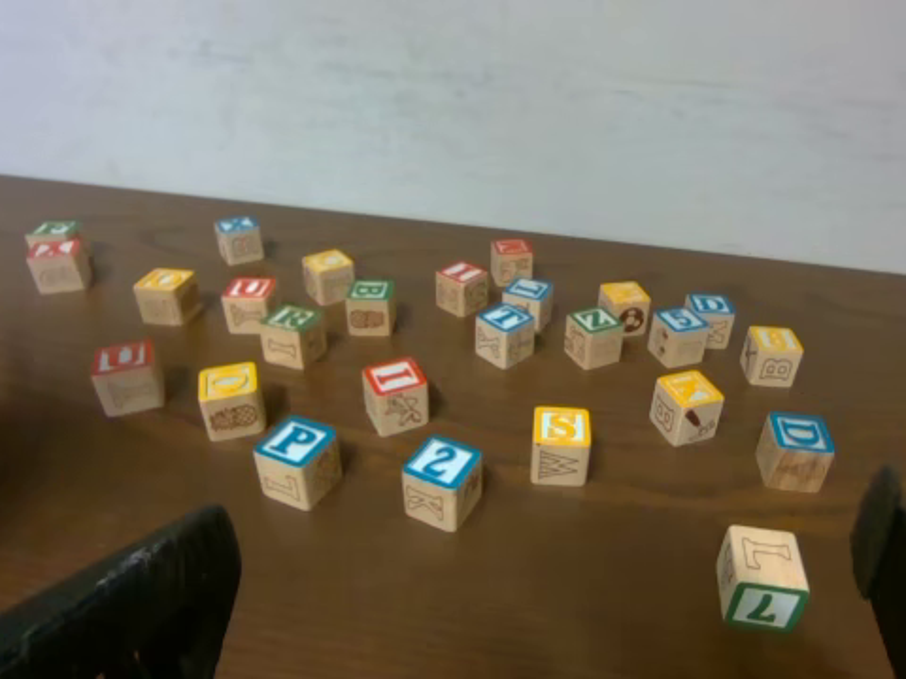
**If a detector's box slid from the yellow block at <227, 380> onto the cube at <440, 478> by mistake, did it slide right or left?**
right

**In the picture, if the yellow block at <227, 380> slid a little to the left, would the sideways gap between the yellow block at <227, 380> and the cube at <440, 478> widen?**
yes

